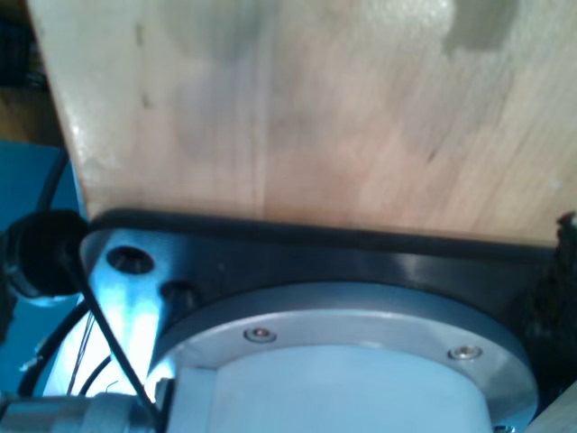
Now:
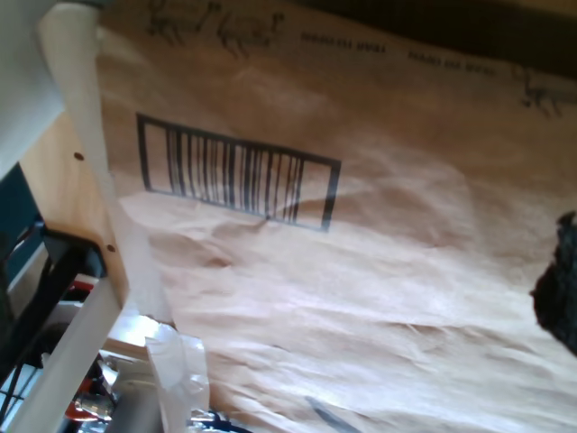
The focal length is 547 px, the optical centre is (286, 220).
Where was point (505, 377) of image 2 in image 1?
out of view
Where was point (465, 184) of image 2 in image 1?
out of view
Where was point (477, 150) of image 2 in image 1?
out of view
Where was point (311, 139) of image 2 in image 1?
out of view
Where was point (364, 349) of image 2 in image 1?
out of view
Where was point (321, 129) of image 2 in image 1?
out of view
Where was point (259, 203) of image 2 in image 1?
out of view
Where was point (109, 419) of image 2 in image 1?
out of view
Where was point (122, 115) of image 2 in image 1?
out of view
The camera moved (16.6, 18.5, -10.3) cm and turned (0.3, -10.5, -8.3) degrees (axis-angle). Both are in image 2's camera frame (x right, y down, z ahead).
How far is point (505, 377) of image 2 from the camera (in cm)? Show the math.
Match in image 1: out of view, so can't triangulate
Estimated depth ≈ 30.7 cm
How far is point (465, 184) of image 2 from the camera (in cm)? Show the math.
Match in image 1: out of view, so can't triangulate
Estimated depth ≈ 18.1 cm
